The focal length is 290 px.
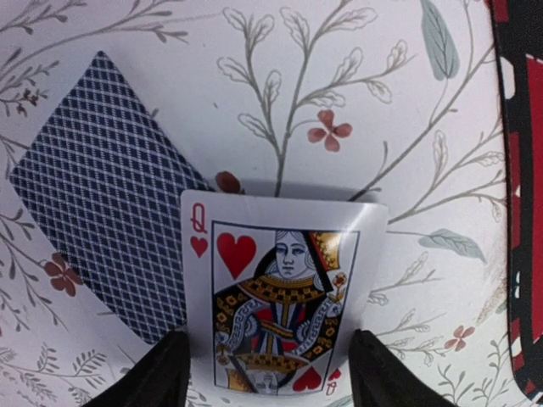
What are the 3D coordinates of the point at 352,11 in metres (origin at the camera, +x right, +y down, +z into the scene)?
(0.025, -0.057, 0.073)

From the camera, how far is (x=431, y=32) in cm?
7.3

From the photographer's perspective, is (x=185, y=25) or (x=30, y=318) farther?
(x=30, y=318)

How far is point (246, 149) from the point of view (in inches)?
3.20

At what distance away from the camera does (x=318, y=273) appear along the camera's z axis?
86 mm

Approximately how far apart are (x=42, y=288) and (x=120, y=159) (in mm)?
70

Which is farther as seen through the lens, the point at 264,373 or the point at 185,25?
the point at 264,373

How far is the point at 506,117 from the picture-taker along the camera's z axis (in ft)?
0.251

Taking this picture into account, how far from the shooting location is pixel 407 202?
0.084 m

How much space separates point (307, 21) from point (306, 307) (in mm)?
88

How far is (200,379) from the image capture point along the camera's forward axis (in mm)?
98

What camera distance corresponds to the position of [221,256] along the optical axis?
86mm

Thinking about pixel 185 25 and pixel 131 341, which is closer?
pixel 185 25

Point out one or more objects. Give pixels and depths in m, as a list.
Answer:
- face-down card (102,195): 0.084 m

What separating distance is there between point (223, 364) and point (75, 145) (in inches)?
3.67

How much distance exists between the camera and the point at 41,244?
0.087 metres

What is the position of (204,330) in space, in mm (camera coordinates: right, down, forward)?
(-23, 45, 91)

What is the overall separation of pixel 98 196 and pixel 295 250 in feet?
0.215
